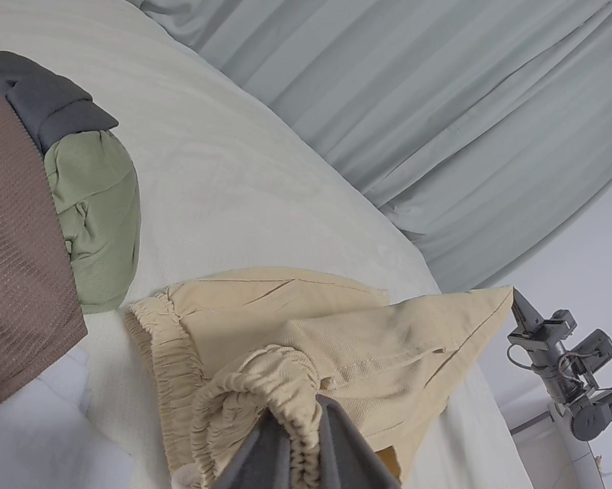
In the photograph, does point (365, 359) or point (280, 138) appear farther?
point (280, 138)

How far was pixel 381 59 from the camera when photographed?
931 millimetres

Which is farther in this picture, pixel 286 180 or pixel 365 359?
pixel 286 180

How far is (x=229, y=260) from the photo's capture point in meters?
0.262

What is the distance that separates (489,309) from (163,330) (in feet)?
1.066

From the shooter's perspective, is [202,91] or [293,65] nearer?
[202,91]

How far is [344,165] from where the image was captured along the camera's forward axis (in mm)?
1258

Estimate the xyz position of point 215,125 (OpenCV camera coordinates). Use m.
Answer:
(-0.168, -0.226, 0.464)

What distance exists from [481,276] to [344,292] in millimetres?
1997

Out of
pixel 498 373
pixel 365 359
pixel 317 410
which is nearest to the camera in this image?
pixel 317 410

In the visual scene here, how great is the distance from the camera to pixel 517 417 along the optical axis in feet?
5.243

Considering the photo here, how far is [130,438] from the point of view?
0.342 ft

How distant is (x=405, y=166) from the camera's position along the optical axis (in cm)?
124.0

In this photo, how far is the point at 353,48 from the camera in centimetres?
89.9

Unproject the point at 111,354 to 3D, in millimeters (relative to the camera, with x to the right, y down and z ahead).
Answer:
(-116, 64, 128)

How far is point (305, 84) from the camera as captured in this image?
98.4 centimetres

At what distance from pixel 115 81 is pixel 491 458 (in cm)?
104.3

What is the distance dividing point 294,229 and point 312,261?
0.062 m

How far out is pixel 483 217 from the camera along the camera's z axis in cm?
151.6

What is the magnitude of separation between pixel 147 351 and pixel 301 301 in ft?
0.518

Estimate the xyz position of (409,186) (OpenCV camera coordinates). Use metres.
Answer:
(0.563, -0.319, 1.396)

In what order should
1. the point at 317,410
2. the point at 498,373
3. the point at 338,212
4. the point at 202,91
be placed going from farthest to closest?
the point at 498,373, the point at 338,212, the point at 202,91, the point at 317,410

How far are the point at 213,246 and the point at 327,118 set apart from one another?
1009 mm
